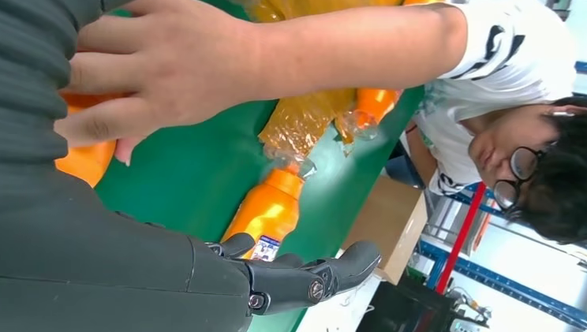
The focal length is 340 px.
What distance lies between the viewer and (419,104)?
0.83 m

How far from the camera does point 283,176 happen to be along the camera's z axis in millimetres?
424

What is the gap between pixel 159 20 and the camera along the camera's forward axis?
19.5cm

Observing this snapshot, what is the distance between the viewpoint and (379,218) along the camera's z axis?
2.477 ft

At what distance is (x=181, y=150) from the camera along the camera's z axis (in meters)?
0.35

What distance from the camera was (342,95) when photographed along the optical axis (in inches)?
21.12

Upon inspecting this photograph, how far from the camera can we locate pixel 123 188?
1.027 ft

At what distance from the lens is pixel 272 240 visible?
417 millimetres
